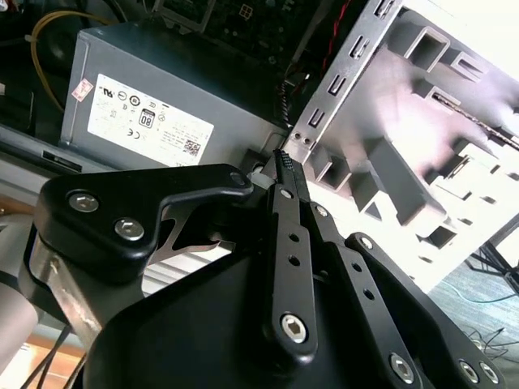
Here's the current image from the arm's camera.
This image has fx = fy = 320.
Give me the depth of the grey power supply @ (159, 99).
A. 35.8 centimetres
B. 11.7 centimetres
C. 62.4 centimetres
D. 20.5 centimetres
D

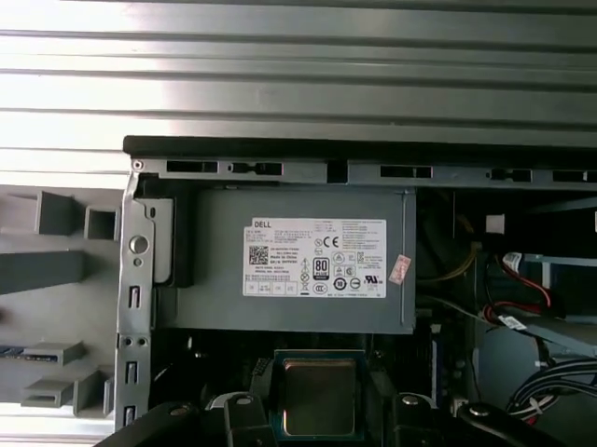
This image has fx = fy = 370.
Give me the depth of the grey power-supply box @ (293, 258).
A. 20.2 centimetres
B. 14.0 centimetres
A

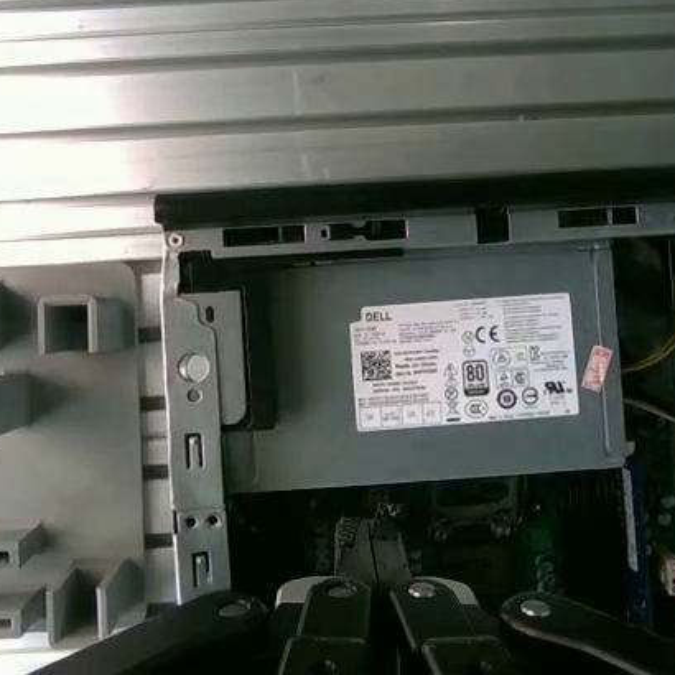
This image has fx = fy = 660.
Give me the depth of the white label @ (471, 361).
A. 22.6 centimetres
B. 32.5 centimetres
A

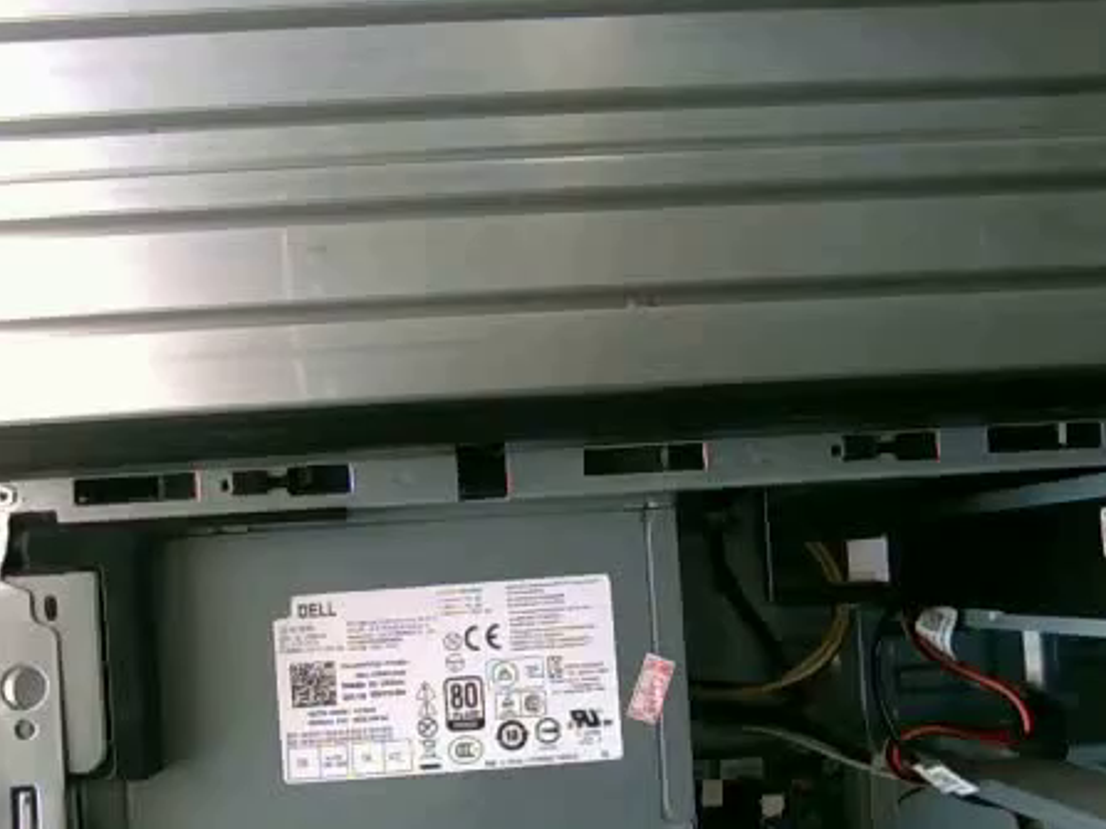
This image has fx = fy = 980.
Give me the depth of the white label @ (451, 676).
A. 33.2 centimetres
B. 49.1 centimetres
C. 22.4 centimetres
C

